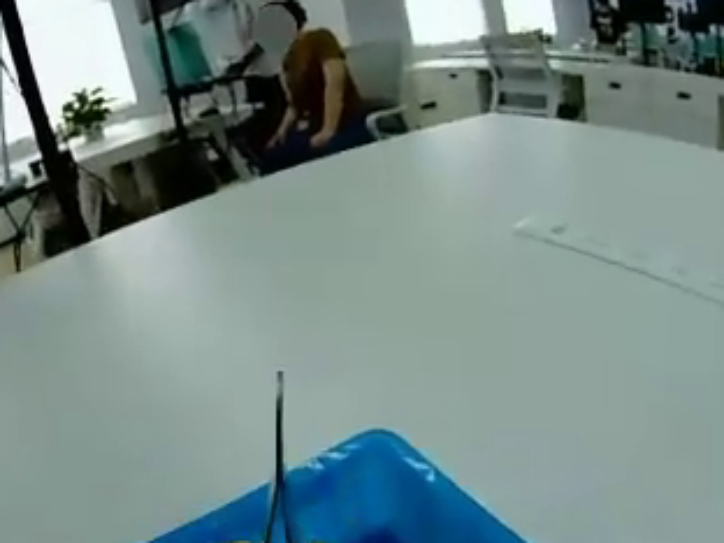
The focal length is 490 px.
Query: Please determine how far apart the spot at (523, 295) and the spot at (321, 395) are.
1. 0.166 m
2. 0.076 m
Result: 1.
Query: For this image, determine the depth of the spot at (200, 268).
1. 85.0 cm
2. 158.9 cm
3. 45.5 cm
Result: 3.
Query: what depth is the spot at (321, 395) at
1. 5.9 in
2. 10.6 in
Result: 2.
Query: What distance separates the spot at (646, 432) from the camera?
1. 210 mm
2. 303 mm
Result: 1.
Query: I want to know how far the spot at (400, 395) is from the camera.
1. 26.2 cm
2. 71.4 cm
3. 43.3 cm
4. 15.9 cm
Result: 1.
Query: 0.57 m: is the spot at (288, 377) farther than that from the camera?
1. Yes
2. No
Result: 2.
